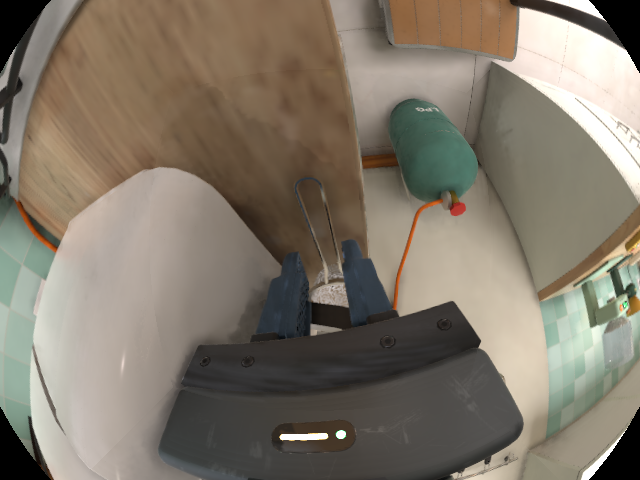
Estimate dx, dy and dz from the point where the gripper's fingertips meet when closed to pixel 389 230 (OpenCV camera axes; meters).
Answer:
(0.286, -0.056, 0.720)

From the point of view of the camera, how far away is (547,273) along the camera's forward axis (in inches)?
19.33

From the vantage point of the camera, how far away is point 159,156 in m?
0.106

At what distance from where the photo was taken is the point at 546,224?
0.493 metres

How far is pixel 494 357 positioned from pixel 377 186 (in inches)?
35.58

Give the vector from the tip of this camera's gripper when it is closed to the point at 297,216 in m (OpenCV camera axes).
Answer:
(-0.020, -0.034, 0.007)

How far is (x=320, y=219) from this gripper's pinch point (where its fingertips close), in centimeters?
3.3

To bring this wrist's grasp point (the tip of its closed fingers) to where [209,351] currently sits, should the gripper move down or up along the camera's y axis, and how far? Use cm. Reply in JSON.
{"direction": "down", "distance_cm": 2.4}

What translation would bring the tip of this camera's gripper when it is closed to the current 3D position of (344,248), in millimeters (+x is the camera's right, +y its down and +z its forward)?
(12, -11, -18)

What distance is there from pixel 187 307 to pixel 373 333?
0.069 meters

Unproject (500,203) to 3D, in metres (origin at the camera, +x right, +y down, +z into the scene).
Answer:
(0.887, -0.179, 0.800)

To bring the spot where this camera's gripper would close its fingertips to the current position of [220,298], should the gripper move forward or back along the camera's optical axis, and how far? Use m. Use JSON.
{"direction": "back", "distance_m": 0.060}

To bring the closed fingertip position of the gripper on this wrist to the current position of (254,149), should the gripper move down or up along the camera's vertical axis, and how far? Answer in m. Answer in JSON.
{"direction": "up", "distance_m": 0.066}

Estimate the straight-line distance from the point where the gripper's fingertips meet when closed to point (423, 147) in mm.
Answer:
651

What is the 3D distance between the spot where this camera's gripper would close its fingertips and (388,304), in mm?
76

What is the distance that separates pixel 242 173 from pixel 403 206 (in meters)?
0.908

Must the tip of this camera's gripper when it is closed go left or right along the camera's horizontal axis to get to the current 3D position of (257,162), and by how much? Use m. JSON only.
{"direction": "left", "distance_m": 0.039}

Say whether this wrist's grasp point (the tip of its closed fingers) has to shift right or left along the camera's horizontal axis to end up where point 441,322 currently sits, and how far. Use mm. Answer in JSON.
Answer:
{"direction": "right", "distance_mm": 33}

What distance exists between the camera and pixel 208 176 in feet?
0.408

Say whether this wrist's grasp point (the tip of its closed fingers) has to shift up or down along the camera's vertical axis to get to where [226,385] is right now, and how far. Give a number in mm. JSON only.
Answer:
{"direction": "down", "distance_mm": 27}
